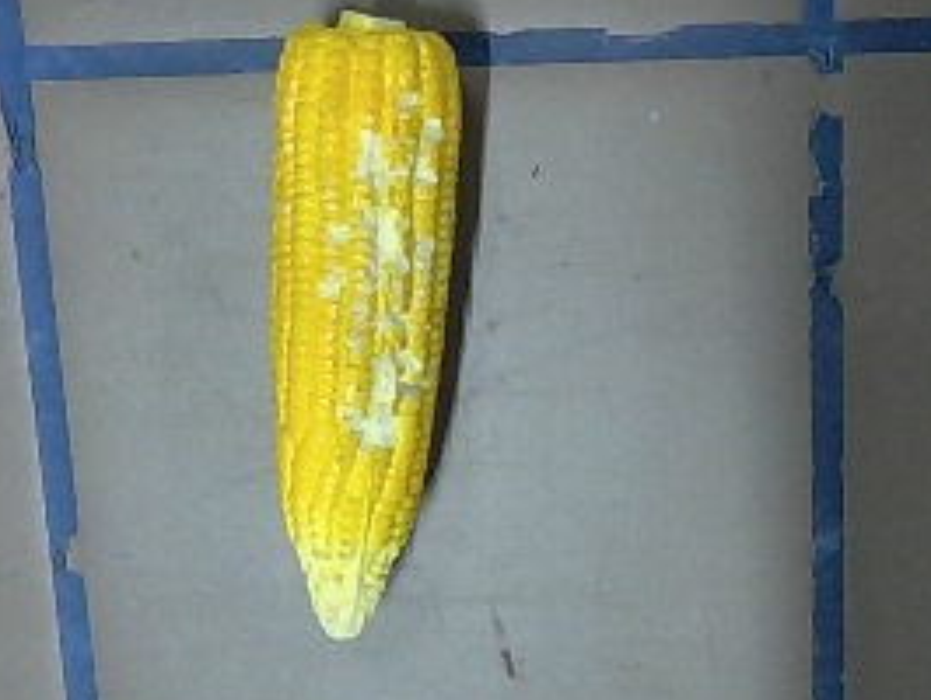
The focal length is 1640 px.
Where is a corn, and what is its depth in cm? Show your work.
Location: (365, 89)
Endpoints: (347, 639), (372, 20)
Apparent size = √((372 − 347)² + (639 − 20)²) = 620 px
Actual size ≈ 17.4 cm
Distance from the camera = focal length × actual size / apparent size = 1640 × 17.4 / 620 = 46.0 cm
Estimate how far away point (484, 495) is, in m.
0.500
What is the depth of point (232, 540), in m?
0.504
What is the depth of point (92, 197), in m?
0.481
